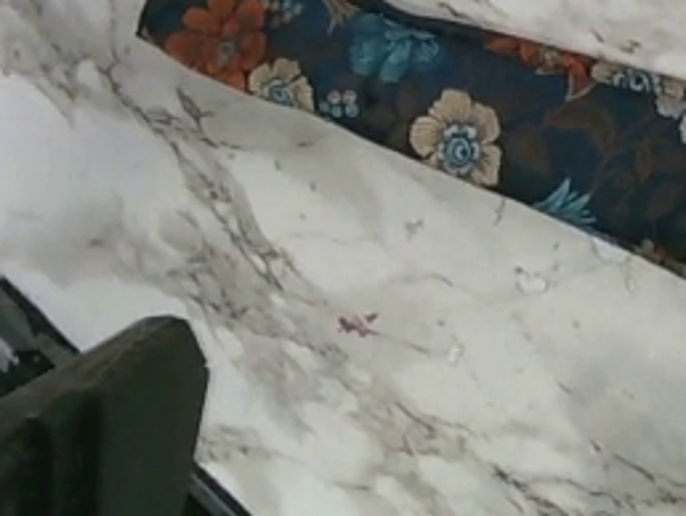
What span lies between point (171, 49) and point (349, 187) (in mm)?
60

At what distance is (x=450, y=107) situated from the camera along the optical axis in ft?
0.768

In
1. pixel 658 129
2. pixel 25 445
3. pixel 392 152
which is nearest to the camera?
pixel 25 445

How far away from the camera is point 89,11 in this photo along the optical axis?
0.354 meters

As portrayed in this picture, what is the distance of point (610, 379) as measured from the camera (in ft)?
0.759

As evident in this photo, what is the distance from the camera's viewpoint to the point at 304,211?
0.294m

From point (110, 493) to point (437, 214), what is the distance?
15.1 centimetres

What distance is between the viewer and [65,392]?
11.8cm

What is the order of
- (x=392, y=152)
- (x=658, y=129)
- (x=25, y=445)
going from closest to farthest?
(x=25, y=445)
(x=658, y=129)
(x=392, y=152)

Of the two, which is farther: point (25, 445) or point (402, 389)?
point (402, 389)

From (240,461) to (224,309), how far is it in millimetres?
46

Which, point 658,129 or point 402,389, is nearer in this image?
point 658,129

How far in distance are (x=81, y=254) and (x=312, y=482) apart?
0.123 m

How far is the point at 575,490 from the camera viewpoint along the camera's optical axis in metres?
0.242

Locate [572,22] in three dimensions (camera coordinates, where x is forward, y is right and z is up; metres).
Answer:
(0.228, 0.052, 0.053)

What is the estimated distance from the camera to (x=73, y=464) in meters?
0.114

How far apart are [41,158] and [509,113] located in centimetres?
21.0

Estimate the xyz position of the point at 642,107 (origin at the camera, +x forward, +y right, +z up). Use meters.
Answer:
(0.205, 0.061, 0.031)

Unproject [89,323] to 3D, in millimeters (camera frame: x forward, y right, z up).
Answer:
(373, -84, -22)

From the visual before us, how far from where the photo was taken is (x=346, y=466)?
0.963ft

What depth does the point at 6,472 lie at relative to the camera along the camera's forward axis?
0.101 metres

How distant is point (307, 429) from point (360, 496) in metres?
0.025
